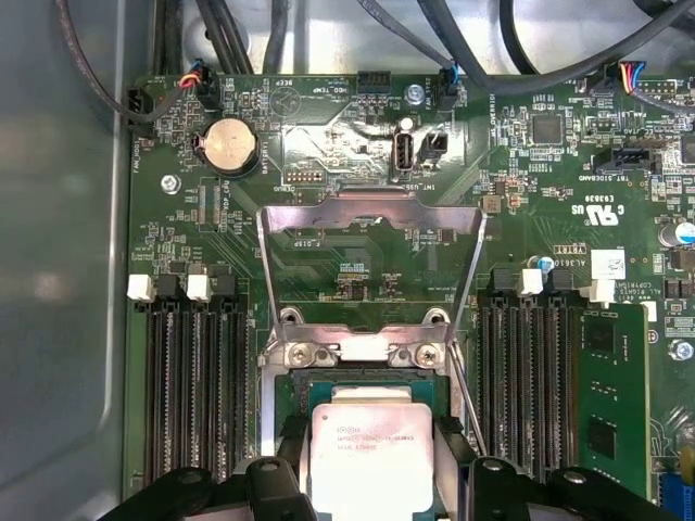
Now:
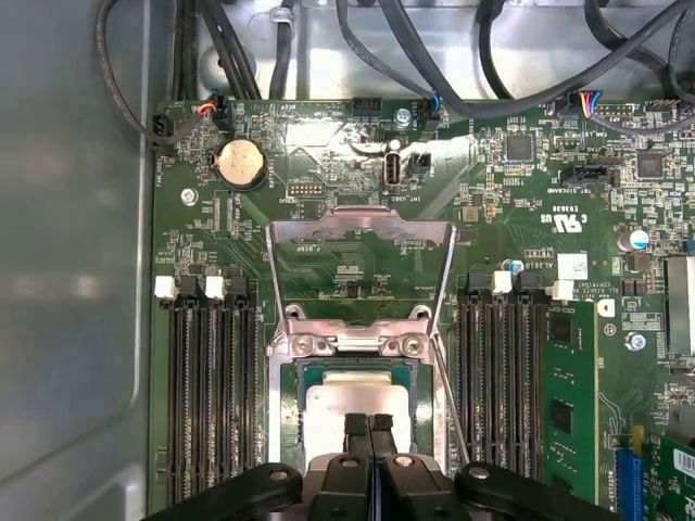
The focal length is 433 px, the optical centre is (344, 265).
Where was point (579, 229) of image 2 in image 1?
[615, 222]
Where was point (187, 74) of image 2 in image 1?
[170, 48]
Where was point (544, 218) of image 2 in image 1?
[575, 209]
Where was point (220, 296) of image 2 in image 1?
[205, 298]
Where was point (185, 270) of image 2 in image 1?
[165, 269]
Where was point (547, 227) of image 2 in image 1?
[579, 219]
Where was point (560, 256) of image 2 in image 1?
[594, 253]
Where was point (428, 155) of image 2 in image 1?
[444, 137]
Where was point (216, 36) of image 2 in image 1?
[203, 4]
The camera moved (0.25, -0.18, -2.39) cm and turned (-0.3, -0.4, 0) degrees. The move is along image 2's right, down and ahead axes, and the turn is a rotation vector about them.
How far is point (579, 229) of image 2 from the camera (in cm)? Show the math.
In image 1: (615, 222)
Lens distortion: small
Corrected for the turn = (615, 222) rotated by (0.3, 0.4, 0) degrees = (619, 220)
Disparity in x = 619 - 579 = 40 px
Pixels from centre = 619 - 344 = 275 px
Depth = (focal length * move right - pixels from centre * move ahead) / disparity = (433 * 0.25 - 275 * (-2.39)) / 40 = (108.25 - (-657.25)) / 40 = 765.5 / 40 = 19.1 cm
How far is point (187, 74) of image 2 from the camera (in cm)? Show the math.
In image 1: (170, 48)
Lens distortion: small
Corrected for the turn = (170, 48) rotated by (0.3, 0.4, 0) degrees = (173, 46)
Disparity in y = 46 - 74 = -28 px
Pixels from centre = 46 - 265 = -219 px
Depth = (focal length * move down - pixels from centre * move ahead) / disparity = (433 * (-0.18) - (-219) * (-2.39)) / (-28) = (-77.94 - 523.41) / (-28) = -601.35 / (-28) = 21.5 cm
